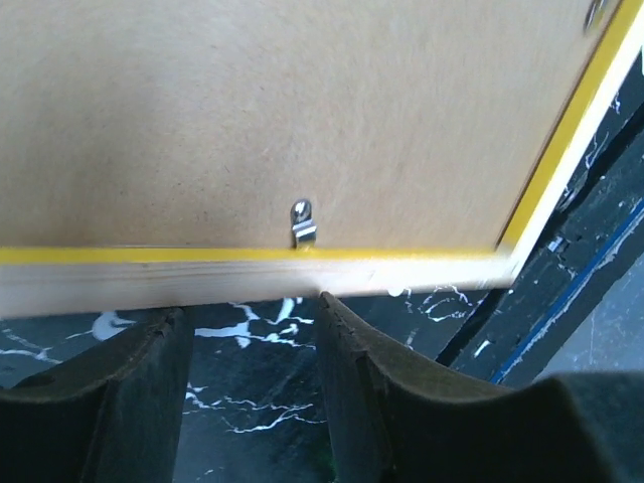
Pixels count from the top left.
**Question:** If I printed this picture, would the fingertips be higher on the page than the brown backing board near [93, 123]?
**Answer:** No.

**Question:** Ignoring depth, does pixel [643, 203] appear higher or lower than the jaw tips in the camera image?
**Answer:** Pixel [643, 203] is higher in the camera image.

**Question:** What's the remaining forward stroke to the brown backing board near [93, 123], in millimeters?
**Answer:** 9 millimeters along the approach axis.

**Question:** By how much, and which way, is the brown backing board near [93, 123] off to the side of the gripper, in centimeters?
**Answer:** About 3.8 centimeters to the left.

